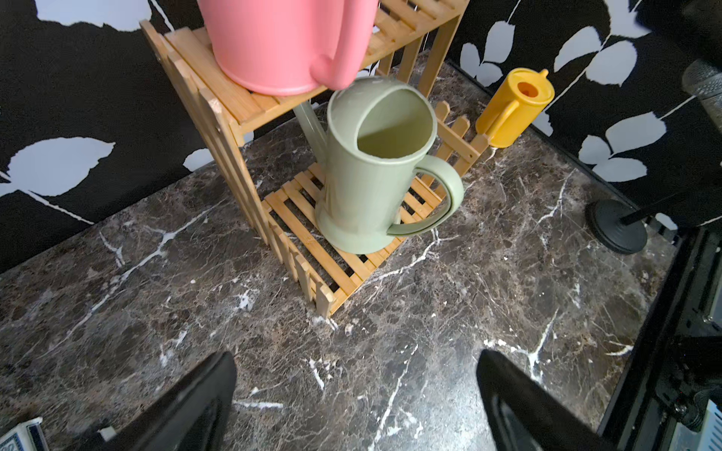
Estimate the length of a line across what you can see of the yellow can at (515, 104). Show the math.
Physical size ≈ 9.1 cm
Edges: (498, 89), (533, 120)
Size in the image = √((533 - 498)² + (120 - 89)²) = 47 px
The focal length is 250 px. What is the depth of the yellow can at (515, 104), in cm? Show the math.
Depth = focal length · physical size / size in the image = 250 · 9.1 / 47 = 48.4 cm
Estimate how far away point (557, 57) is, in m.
0.57
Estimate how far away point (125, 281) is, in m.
0.37
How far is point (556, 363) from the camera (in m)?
0.40
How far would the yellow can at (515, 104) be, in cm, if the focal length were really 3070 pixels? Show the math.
Depth = focal length · physical size / size in the image = 3070 · 9.1 / 47 = 594.4 cm
